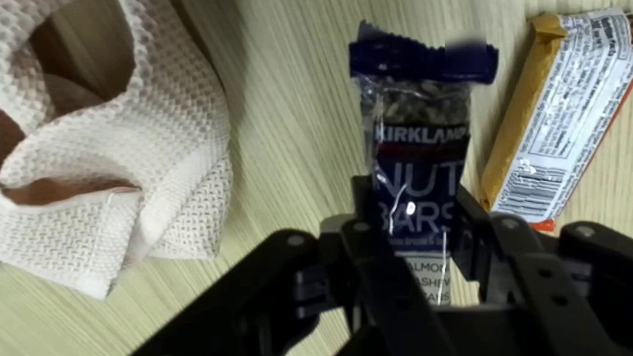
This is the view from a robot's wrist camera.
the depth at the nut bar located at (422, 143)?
approx. 135 mm
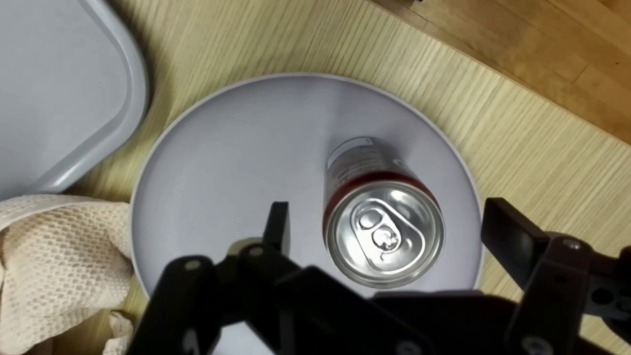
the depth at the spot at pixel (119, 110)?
approx. 256 mm
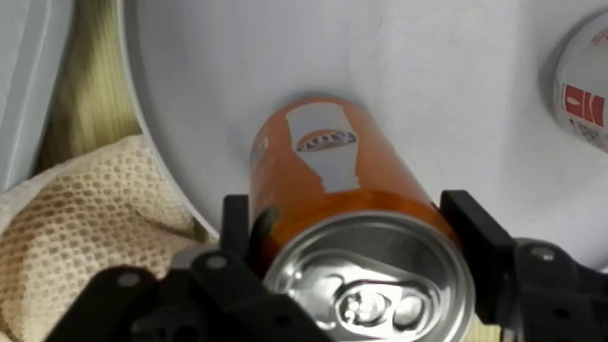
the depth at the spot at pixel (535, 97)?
approx. 247 mm
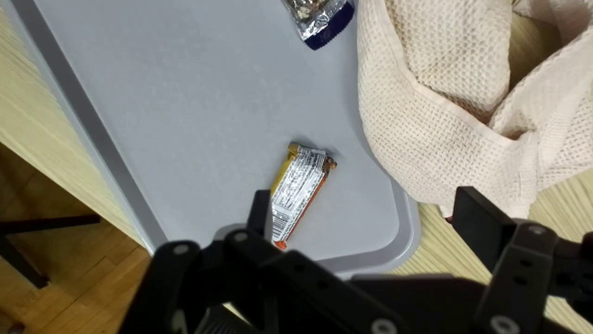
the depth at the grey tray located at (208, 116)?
approx. 330 mm
